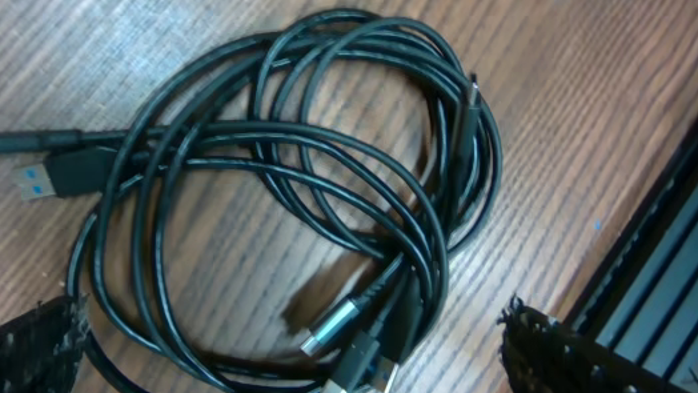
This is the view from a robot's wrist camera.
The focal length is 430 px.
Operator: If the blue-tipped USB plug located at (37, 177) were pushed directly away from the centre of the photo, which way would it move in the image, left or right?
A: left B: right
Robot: A
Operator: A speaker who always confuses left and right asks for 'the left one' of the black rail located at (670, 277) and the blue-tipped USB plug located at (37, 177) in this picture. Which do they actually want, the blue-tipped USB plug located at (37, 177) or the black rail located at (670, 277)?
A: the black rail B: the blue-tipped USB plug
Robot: A
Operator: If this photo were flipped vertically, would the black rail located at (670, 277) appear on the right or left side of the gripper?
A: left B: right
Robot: B
